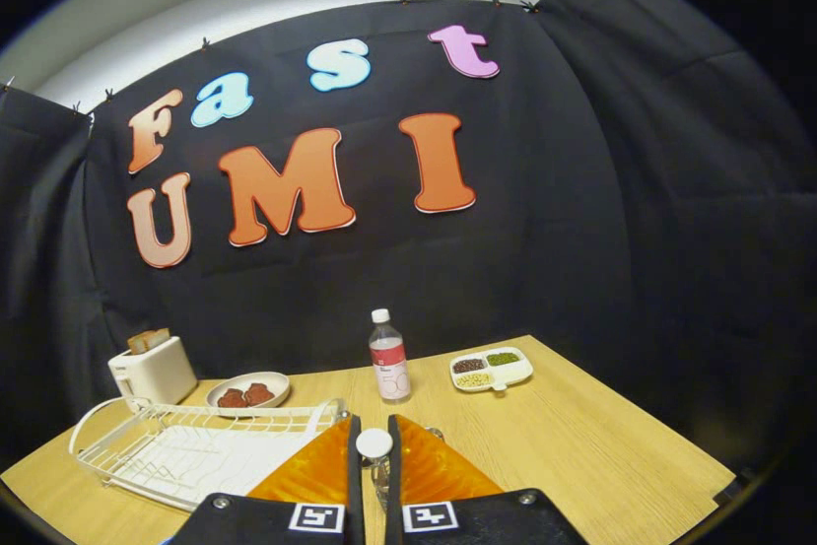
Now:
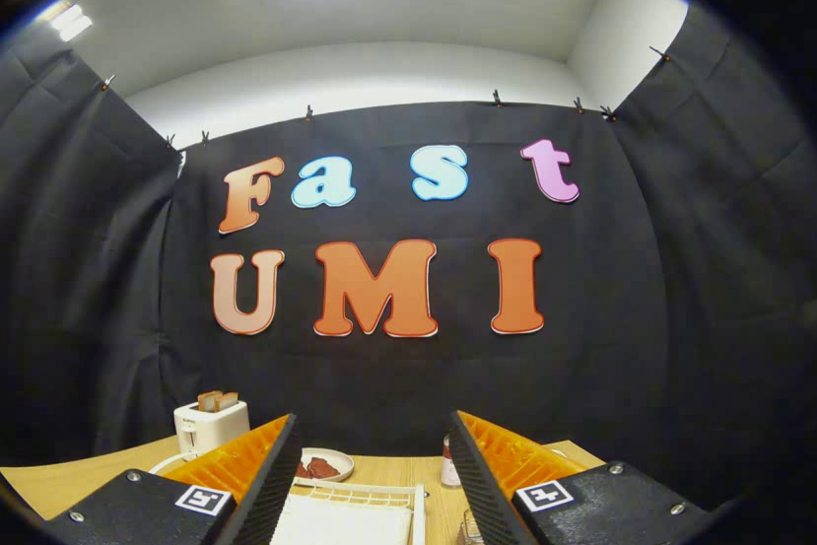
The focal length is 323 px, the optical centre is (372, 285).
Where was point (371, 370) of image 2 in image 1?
[296, 273]
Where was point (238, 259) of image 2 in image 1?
[150, 193]
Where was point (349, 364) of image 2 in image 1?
[273, 272]
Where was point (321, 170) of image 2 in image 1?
[218, 89]
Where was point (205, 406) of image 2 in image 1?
[137, 349]
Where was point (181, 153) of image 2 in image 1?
[89, 115]
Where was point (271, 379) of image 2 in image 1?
[205, 307]
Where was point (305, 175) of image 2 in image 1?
[202, 98]
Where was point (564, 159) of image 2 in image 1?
[479, 40]
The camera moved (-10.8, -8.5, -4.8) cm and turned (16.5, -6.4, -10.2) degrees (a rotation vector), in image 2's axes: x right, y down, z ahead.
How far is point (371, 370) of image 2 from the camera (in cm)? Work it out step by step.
Same point in image 1: (296, 273)
Lens distortion: too large to triangulate
Depth ~ 82.2 cm
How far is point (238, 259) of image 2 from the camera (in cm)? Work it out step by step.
Same point in image 1: (150, 193)
Lens distortion: too large to triangulate
Depth ~ 97.6 cm
